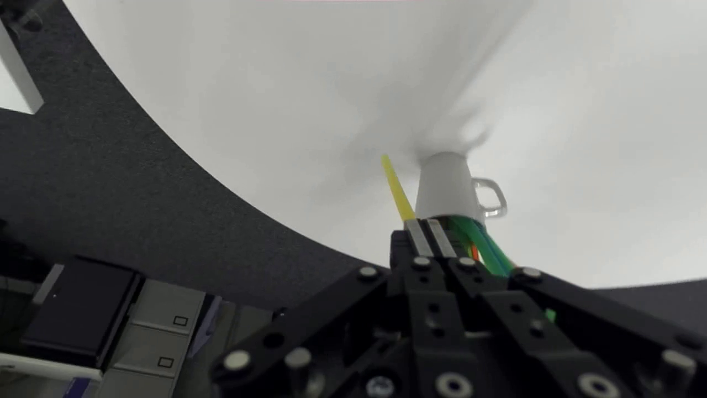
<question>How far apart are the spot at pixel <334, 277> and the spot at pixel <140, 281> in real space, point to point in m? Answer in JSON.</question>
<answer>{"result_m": 1.59}</answer>
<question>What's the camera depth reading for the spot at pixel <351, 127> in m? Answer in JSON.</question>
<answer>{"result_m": 0.49}</answer>
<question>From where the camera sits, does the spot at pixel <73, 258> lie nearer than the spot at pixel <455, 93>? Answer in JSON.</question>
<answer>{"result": false}</answer>
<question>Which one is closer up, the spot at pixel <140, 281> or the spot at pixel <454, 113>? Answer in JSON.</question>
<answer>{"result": "spot at pixel <454, 113>"}</answer>
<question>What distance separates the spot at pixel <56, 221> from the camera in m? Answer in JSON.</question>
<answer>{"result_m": 2.38}</answer>
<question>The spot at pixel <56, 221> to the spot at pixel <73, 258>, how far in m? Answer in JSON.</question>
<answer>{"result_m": 0.57}</answer>
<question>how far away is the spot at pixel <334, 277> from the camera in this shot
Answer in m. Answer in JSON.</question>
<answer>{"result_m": 2.64}</answer>
